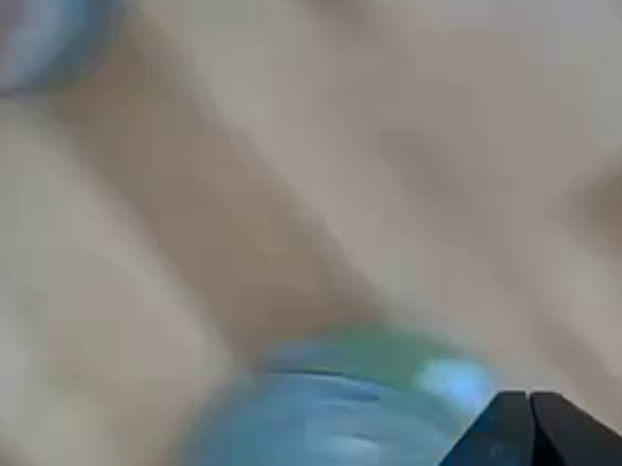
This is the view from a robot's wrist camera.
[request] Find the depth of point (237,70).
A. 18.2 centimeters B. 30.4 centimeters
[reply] A.
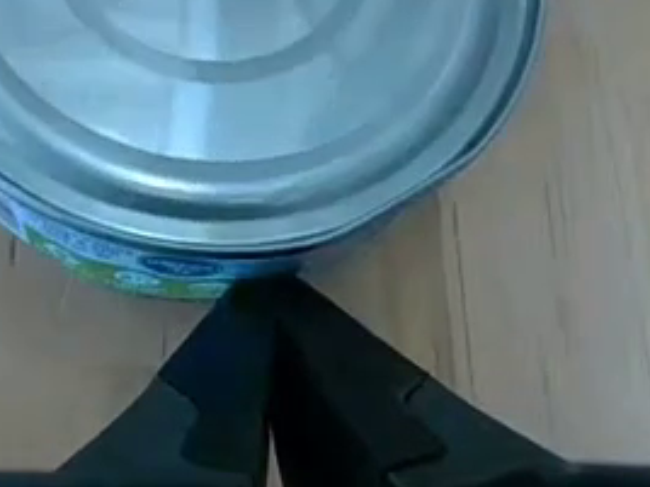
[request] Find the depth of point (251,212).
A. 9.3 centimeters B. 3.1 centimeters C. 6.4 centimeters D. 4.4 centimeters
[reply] A.
